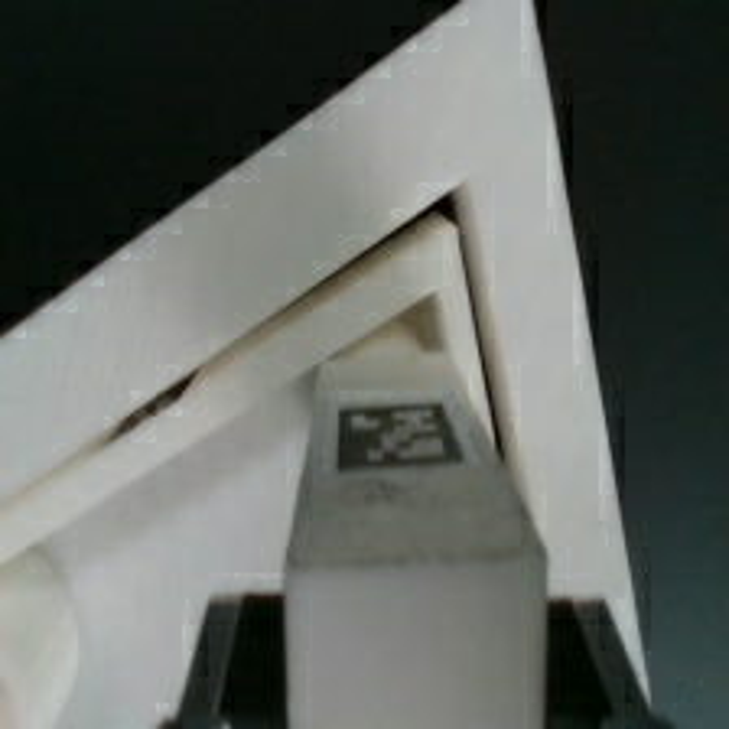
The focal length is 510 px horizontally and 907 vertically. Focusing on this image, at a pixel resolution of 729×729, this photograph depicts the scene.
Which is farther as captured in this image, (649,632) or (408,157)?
(649,632)

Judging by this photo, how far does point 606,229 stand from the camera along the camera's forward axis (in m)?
0.143

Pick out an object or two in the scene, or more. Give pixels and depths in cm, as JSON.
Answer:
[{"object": "leg", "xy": [405, 522], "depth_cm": 6.5}]

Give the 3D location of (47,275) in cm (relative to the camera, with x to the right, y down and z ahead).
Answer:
(-8.9, -1.3, 14.2)

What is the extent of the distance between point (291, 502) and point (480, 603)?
9.9 centimetres

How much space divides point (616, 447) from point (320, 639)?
121 millimetres

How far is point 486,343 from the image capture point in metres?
0.124

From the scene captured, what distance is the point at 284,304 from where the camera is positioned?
0.119 m

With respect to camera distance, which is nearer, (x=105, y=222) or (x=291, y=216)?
(x=291, y=216)

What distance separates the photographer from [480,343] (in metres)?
0.126

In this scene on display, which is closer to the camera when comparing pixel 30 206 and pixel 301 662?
pixel 301 662

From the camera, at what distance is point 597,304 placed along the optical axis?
0.146 metres

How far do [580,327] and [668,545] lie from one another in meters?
0.066

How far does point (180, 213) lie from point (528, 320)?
8.1 cm

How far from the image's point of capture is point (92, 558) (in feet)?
0.506

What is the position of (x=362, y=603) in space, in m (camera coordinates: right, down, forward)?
(-0.001, 0.016, 0.060)

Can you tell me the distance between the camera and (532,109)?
114 mm

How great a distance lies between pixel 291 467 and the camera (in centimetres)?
15.1
